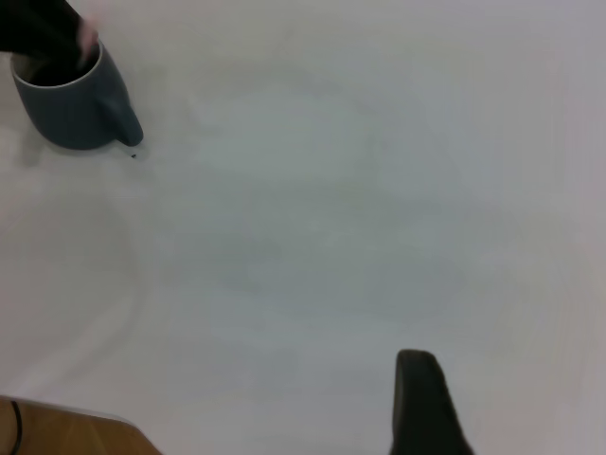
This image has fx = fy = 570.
Is the cup located at x=71, y=105 more than 36 cm from where the picture was taken? yes
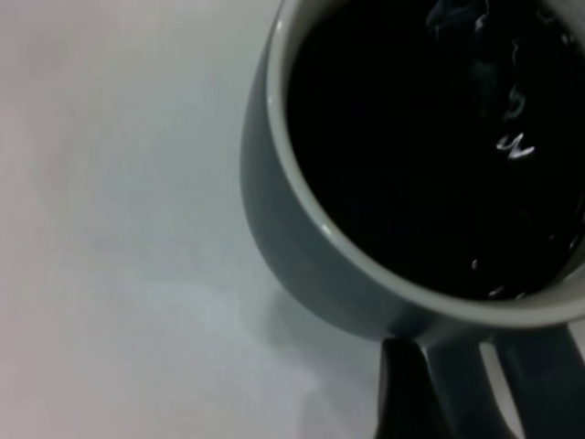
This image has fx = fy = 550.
Is the spot at pixel x=173, y=85 more than 30 cm from where the picture was taken? no
